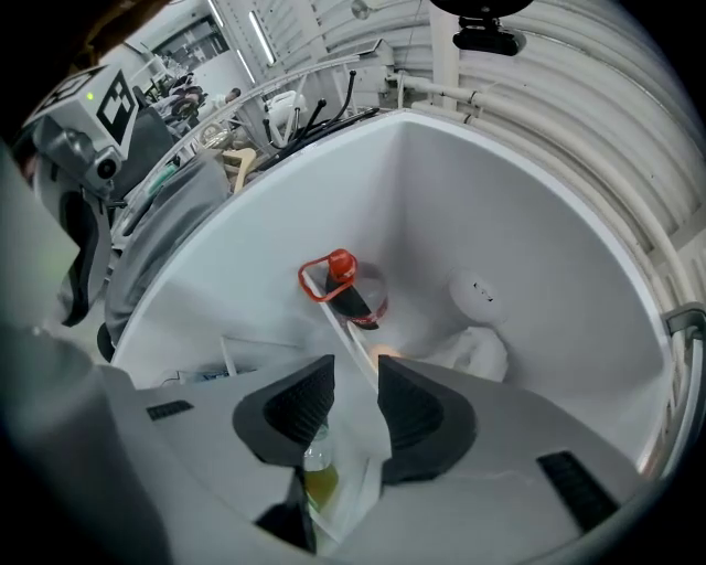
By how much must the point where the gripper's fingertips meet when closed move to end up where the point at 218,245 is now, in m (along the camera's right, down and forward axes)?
(-0.141, -0.091, 0.046)

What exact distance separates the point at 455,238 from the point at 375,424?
0.478 meters

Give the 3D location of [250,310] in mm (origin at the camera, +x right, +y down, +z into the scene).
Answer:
(-174, 53, 255)

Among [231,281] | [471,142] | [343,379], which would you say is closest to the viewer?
[471,142]

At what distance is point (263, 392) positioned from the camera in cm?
6.0

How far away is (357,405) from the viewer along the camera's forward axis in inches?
15.46

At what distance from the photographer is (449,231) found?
222mm

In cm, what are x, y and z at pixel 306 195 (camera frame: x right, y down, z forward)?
(-5.4, -9.6, 17.6)

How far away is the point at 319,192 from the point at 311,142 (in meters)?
0.464

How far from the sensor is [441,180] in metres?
0.177

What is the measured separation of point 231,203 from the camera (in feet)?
0.474

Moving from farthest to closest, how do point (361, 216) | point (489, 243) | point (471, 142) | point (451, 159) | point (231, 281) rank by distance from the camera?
1. point (361, 216)
2. point (231, 281)
3. point (489, 243)
4. point (451, 159)
5. point (471, 142)

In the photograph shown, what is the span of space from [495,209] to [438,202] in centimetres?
8.2

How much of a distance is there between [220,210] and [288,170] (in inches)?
3.42

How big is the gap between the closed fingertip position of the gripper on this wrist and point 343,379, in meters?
0.396

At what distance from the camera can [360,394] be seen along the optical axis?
0.405 metres

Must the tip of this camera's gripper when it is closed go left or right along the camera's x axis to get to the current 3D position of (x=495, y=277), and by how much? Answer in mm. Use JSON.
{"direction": "right", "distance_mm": 199}

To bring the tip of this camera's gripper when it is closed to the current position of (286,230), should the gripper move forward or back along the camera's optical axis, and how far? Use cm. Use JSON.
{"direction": "forward", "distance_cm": 8.8}

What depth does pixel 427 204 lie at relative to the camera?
0.227 metres

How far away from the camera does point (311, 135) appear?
1.460 ft

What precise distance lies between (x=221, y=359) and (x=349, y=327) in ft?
1.071

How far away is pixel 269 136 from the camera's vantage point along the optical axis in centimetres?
40.0

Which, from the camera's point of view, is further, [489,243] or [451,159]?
[489,243]

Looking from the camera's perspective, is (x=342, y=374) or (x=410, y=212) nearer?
(x=410, y=212)

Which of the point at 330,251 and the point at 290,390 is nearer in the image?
the point at 290,390

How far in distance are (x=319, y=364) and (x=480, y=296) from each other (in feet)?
0.837

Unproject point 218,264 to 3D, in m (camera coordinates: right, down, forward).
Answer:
(-0.160, -0.018, 0.167)
